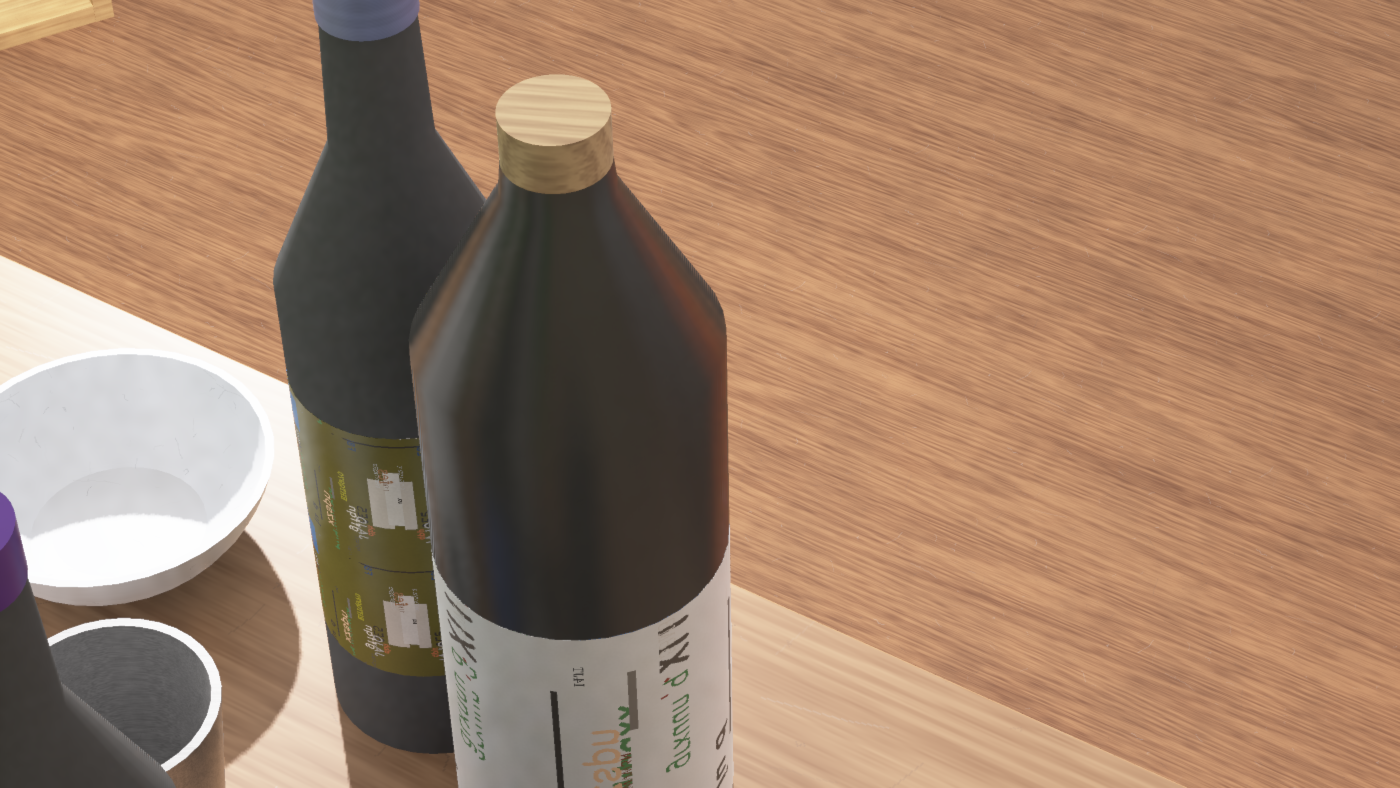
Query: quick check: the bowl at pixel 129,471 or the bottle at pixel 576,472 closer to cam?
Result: the bottle
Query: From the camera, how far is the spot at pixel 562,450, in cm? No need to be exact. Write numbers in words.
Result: seventy-nine centimetres
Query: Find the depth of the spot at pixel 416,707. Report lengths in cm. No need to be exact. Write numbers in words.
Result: one hundred centimetres
